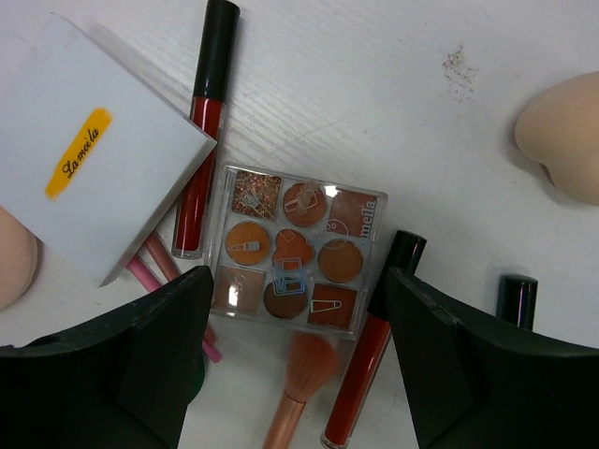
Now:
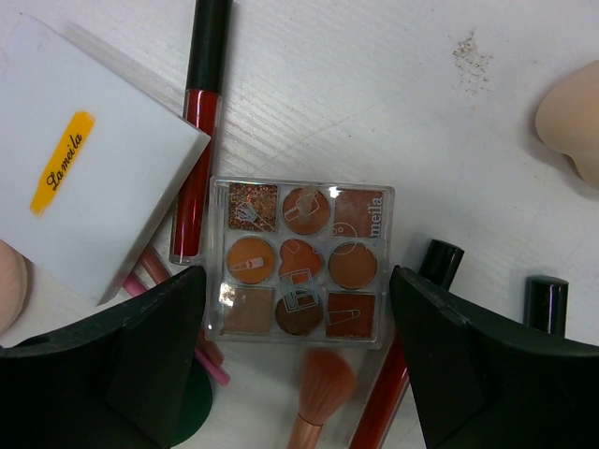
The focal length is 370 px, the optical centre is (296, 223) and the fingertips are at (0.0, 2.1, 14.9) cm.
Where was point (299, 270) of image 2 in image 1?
[291, 258]
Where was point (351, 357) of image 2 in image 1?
[333, 342]
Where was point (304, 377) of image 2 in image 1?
[289, 358]
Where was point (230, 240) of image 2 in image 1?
[231, 222]
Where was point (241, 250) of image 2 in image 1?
[240, 232]
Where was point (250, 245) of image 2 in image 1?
[249, 229]
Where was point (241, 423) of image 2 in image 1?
[230, 398]
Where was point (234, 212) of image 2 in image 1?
[238, 197]
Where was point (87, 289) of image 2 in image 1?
[91, 270]
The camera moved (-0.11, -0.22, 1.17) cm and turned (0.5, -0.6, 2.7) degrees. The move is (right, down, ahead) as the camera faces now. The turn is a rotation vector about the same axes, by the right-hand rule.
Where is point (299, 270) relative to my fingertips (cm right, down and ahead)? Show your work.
Same point in image 1: (291, 258)
Lens distortion: small
With the camera's turn undone = (291, 258) rotated by (-0.5, 0.6, -2.7) degrees = (297, 261)
Disparity in y = 261 - 270 = -9 px, too small to triangulate
Depth ~ 14.4 cm
Right of the camera = (x - centre x) * depth / focal length = (299 - 296) * 14.4 / 370 = 0.1 cm
Down from the camera = (y - centre y) * depth / focal length = (270 - 223) * 14.4 / 370 = 1.8 cm
Offset = (right, down, depth) - fingertips = (0.1, 1.8, 14.4) - (0.0, 2.1, 14.9) = (0.1, -0.3, -0.5) cm
Between the fingers? yes
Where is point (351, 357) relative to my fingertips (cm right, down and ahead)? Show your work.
Same point in image 1: (333, 342)
Lens distortion: small, but the shift is too small to rely on once the turn is undone
Depth ~ 15.5 cm
Right of the camera = (x - centre x) * depth / focal length = (351 - 296) * 15.5 / 370 = 2.3 cm
Down from the camera = (y - centre y) * depth / focal length = (357 - 223) * 15.5 / 370 = 5.6 cm
Offset = (right, down, depth) - fingertips = (2.3, 5.6, 15.5) - (0.0, 2.1, 14.9) = (2.3, 3.5, 0.6) cm
Between the fingers? no
